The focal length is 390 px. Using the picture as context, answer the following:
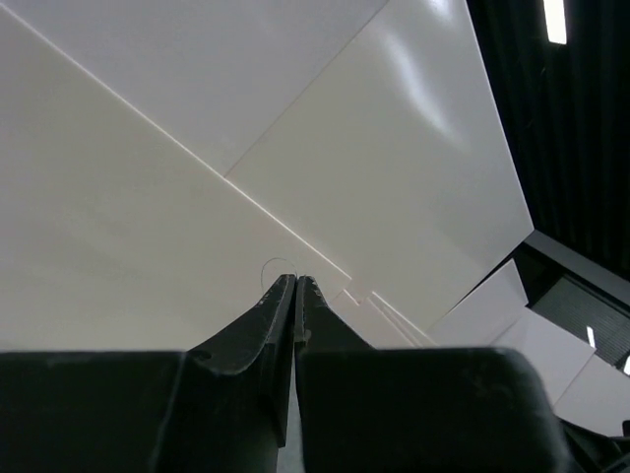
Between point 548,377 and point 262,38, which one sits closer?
point 262,38

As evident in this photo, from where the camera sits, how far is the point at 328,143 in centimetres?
87.5

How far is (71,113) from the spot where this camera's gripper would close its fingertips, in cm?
59.6

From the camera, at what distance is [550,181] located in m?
4.088

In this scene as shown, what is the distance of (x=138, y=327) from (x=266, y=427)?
895mm

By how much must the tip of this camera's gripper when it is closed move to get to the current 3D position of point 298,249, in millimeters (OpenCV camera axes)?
(-18, 3, 826)

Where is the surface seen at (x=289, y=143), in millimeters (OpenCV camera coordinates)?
(-38, -212, 826)

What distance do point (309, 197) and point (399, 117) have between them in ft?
0.970

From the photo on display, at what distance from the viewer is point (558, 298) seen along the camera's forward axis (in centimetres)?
389.1

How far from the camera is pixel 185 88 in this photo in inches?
25.71

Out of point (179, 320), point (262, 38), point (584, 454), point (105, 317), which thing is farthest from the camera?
point (179, 320)

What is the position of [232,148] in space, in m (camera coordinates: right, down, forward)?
(-0.148, -0.186, 0.760)

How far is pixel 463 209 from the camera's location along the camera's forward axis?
129.9 cm

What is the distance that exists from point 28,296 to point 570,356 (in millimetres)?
2082

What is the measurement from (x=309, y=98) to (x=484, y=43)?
365.9cm

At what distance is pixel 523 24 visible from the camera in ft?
10.649

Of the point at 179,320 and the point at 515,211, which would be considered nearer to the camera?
the point at 179,320

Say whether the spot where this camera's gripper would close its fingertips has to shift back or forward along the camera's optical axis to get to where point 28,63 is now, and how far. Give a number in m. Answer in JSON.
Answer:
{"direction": "forward", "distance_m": 0.374}

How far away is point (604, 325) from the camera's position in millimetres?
3586

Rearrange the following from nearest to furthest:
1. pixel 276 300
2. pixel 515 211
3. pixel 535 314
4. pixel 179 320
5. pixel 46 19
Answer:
1. pixel 276 300
2. pixel 46 19
3. pixel 179 320
4. pixel 515 211
5. pixel 535 314

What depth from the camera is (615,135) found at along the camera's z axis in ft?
10.468

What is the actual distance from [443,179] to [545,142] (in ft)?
11.224

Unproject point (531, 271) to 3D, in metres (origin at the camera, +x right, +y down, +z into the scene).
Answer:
(2.465, 0.324, 4.201)

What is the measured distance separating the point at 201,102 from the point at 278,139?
7.16 inches

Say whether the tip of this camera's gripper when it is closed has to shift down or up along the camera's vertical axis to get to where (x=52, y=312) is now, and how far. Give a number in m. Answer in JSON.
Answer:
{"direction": "down", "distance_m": 0.121}

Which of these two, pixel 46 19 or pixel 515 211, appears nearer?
pixel 46 19

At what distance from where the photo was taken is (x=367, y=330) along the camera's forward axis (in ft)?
3.425
